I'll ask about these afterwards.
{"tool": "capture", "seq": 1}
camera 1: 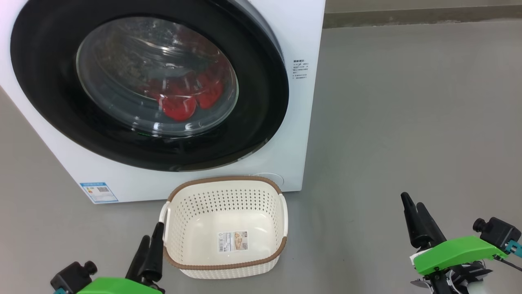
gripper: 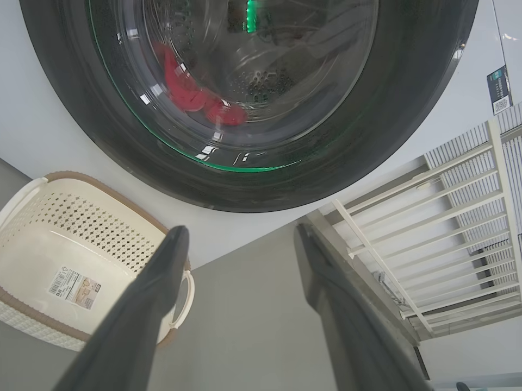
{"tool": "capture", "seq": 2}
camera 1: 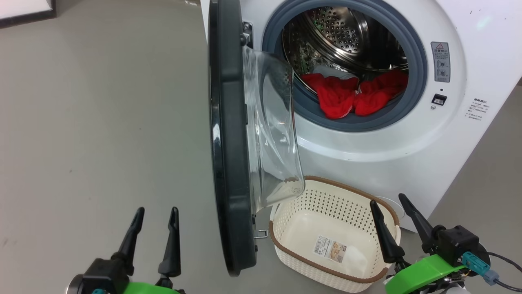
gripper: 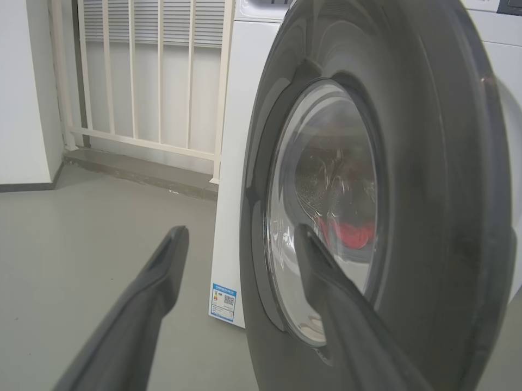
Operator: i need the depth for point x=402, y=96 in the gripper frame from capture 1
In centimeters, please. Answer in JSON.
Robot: {"result_cm": 33.0}
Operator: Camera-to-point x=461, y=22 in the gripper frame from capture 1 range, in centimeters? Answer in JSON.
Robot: {"result_cm": 27.4}
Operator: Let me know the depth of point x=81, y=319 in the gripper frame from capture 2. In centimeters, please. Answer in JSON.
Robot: {"result_cm": 65.4}
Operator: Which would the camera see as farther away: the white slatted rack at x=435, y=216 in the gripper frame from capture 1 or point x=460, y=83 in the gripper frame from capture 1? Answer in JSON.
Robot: {"result": "white slatted rack at x=435, y=216 in the gripper frame from capture 1"}
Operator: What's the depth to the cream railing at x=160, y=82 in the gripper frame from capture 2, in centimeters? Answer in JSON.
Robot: {"result_cm": 123.7}
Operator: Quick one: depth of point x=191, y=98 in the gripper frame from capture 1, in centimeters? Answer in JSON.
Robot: {"result_cm": 41.0}
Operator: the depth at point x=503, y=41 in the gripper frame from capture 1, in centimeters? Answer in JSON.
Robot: {"result_cm": 32.1}
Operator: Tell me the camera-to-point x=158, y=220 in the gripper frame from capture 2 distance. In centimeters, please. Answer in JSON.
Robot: {"result_cm": 116.8}
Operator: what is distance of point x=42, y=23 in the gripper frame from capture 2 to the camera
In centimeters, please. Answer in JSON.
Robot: {"result_cm": 114.6}
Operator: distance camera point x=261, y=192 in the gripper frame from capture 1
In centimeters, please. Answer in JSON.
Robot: {"result_cm": 42.0}
